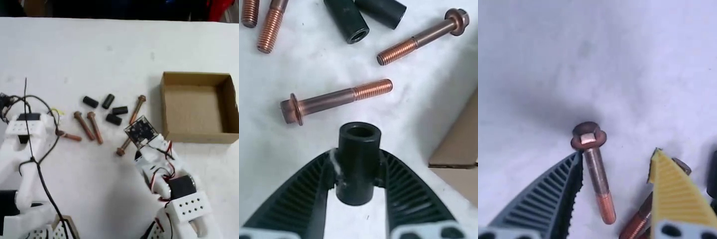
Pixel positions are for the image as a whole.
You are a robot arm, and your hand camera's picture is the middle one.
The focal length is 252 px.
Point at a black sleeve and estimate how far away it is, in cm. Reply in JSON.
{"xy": [359, 148], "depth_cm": 10.9}
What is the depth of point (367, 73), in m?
0.181
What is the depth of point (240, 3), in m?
0.169
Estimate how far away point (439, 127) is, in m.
0.186
